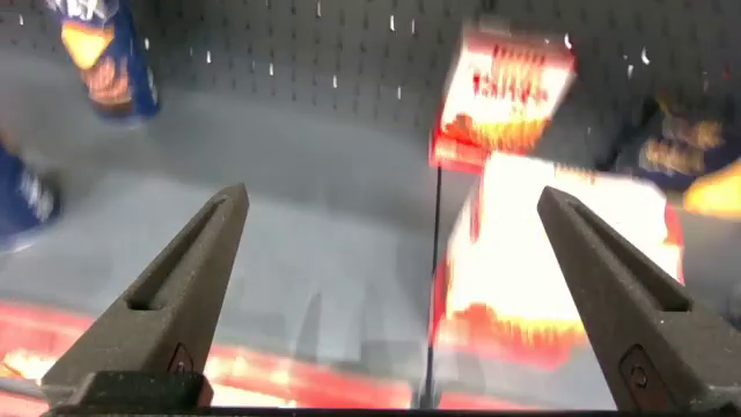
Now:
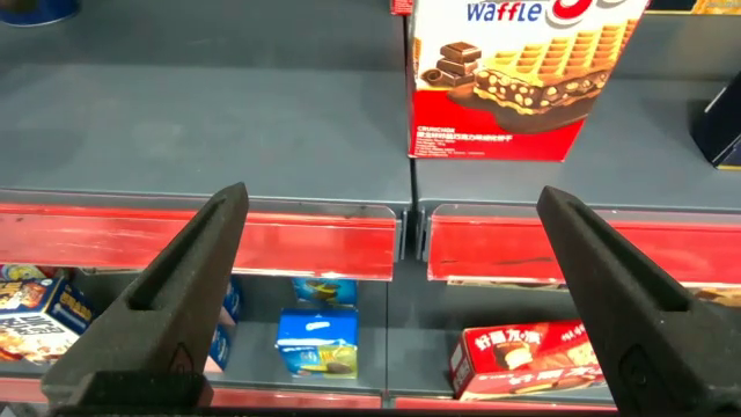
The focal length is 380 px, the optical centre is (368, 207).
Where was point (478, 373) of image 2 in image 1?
out of view
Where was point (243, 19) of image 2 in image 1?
[301, 145]
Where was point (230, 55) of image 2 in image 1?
[287, 187]
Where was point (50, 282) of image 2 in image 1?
hidden
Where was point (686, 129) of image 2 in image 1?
hidden
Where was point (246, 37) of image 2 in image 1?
[301, 169]
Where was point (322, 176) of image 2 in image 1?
[354, 344]
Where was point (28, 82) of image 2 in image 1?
[113, 190]
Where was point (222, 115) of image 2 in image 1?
[275, 258]
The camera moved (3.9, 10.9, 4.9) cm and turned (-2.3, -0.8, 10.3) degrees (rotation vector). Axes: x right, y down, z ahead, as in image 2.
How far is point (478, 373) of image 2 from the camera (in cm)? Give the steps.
In image 1: out of view, so can't triangulate
Depth by eye ≈ 46.0 cm
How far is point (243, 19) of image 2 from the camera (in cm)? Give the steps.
In image 1: (301, 145)
Lens distortion: small
Without the rotation = (301, 145) rotated by (2.3, 0.8, -10.3) degrees = (295, 142)
Parallax in y = 142 - 19 = 123 px
Pixels from centre = 142 - 207 = -65 px
Depth = (focal length * move down - pixels from centre * move ahead) / parallax = (380 * 10.9 - (-65) * 4.9) / 123 = (4142 - (-318.5)) / 123 = 4460.5 / 123 = 36.3 cm
